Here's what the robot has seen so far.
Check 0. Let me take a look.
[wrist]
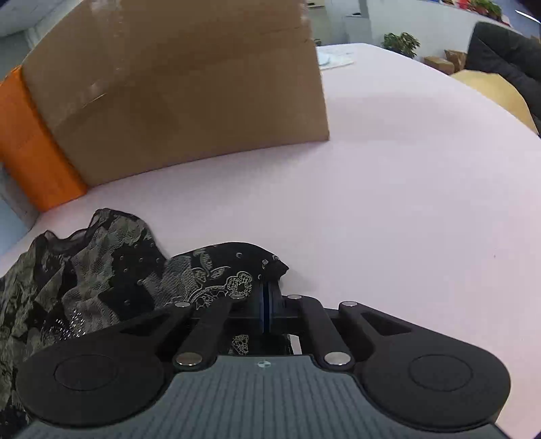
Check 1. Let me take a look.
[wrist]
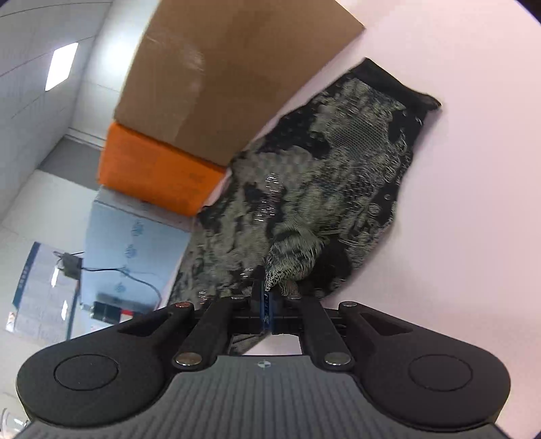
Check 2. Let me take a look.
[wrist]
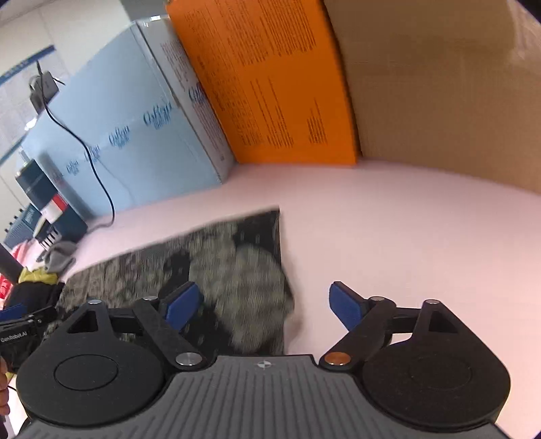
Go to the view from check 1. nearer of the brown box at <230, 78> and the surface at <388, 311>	The surface at <388, 311>.
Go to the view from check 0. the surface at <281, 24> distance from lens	0.178m.
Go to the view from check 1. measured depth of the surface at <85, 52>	2.508m.
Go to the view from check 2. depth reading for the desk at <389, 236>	0.204m.
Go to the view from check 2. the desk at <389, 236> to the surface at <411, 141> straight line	0.119m.
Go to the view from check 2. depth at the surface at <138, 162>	0.361m.
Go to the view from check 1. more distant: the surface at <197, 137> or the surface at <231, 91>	The surface at <197, 137>.
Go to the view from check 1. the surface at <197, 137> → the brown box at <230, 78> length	0.153m.
